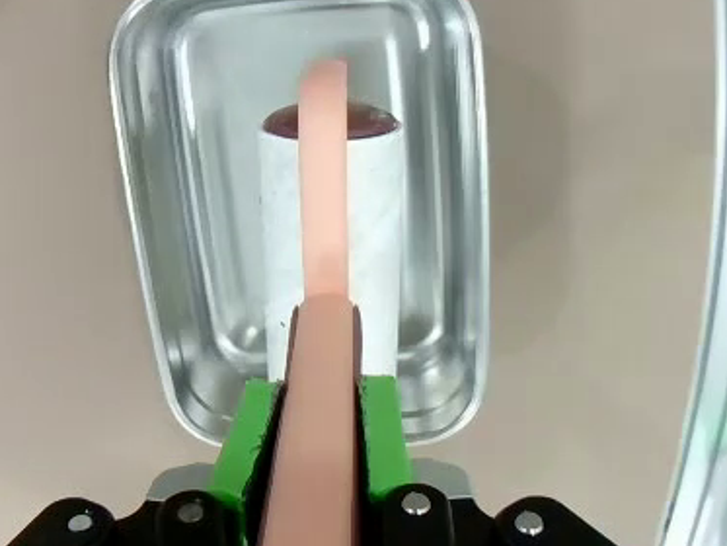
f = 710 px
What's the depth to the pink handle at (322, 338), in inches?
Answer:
Approximately 6.1 in.
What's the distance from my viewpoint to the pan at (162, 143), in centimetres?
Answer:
It's roughly 25.7 cm from the lens.
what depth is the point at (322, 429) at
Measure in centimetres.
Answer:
The depth is 12.8 cm.
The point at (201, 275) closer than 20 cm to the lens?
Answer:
no
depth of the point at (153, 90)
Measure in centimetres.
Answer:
24.4 cm, roughly.
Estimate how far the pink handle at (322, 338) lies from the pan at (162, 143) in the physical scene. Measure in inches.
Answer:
approx 5.4 in
